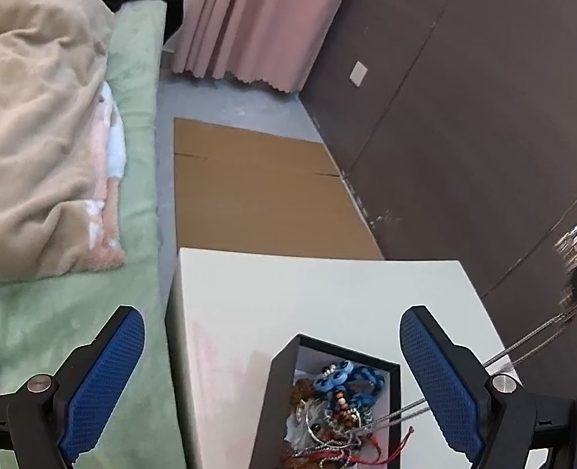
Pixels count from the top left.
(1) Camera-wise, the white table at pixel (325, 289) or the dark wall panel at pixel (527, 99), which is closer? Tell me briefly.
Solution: The white table, I think.
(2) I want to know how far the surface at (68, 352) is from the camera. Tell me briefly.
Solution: Close to 9.5 inches.
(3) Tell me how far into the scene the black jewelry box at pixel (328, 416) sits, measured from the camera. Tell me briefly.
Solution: 10.4 inches from the camera.
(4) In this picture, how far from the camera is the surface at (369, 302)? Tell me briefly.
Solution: Estimated at 16.3 inches.
